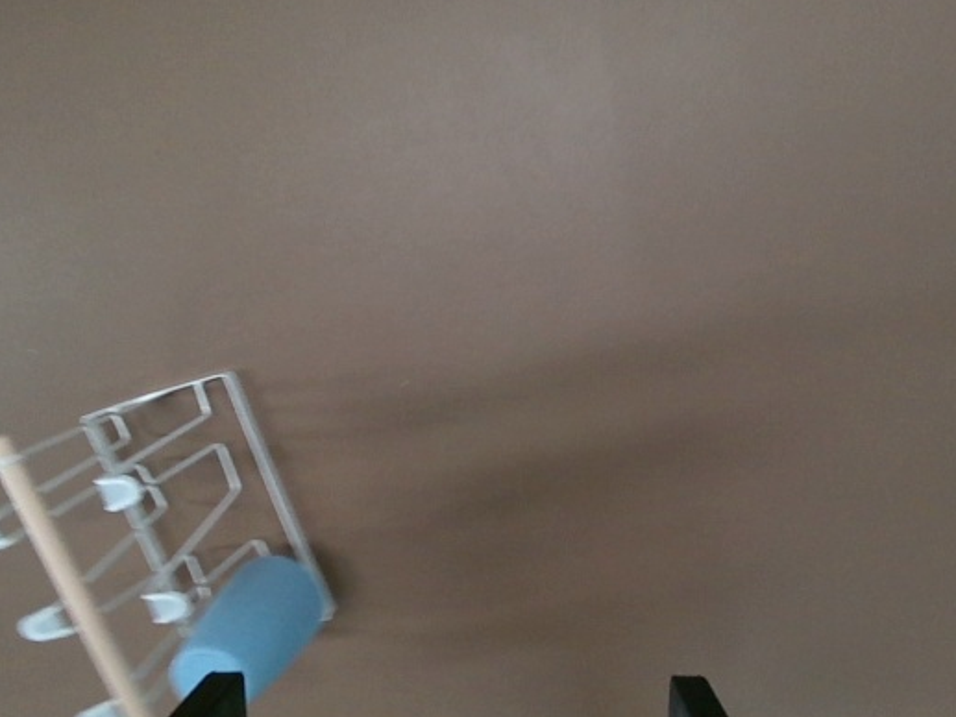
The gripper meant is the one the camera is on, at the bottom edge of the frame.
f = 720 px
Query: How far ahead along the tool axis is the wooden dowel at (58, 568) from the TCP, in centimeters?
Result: 26.6 centimeters
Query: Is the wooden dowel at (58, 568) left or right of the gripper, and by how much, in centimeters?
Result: left by 26.5 centimeters
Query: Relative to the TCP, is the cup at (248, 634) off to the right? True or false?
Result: false
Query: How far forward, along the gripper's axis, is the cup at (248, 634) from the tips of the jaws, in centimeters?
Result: 32.4 centimeters
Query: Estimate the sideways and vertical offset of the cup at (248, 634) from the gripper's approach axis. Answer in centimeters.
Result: left by 17.0 centimeters, down by 11.9 centimeters
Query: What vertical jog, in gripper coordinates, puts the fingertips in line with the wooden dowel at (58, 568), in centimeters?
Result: down by 5.4 centimeters
